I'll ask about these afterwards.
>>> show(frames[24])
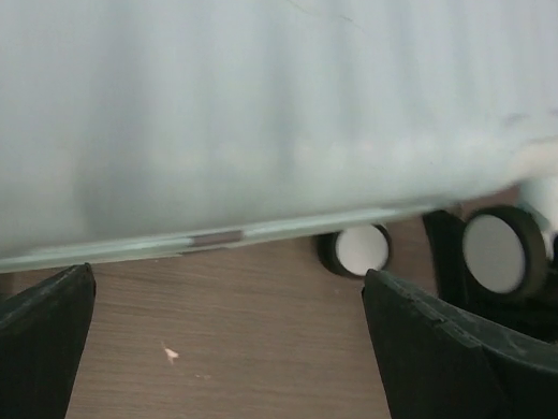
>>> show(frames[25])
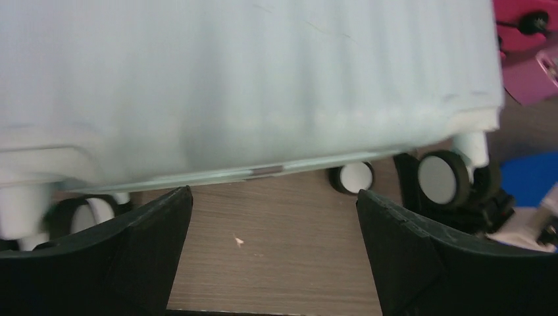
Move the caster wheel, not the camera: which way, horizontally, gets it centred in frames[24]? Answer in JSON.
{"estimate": "left"}
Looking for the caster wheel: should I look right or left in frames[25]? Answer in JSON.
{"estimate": "right"}
